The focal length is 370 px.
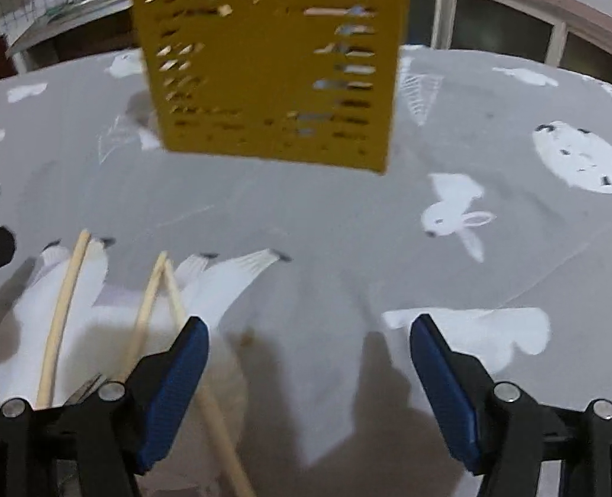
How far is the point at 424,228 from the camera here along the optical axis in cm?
18.3

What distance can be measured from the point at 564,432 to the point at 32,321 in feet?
0.722

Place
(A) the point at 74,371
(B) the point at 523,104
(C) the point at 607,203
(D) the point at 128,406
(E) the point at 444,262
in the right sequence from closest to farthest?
1. (D) the point at 128,406
2. (A) the point at 74,371
3. (E) the point at 444,262
4. (C) the point at 607,203
5. (B) the point at 523,104

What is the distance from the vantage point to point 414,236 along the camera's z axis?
180mm

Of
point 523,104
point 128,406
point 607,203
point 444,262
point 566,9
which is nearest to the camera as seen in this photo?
point 128,406

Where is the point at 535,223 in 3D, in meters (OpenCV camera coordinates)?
(0.134, -0.013, 0.182)

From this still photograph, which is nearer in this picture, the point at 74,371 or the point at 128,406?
the point at 128,406

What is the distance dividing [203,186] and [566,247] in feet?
0.710

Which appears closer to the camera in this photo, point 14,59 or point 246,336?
point 246,336

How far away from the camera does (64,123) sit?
0.882ft

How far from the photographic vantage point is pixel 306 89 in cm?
18.3

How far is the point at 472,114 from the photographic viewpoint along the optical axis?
0.253 meters

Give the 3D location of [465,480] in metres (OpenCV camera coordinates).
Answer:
(0.058, 0.087, 0.106)

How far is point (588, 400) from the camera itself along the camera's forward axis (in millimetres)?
116

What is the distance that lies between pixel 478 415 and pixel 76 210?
0.768 ft

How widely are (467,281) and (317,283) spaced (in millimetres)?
71

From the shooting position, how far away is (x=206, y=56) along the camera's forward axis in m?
0.178

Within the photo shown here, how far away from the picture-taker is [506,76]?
29.7 centimetres

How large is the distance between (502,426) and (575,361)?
0.104m

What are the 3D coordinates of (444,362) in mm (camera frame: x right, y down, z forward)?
(36, 31, 89)

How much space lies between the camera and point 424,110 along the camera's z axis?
256 mm

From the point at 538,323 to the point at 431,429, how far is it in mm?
74

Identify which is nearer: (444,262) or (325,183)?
(444,262)
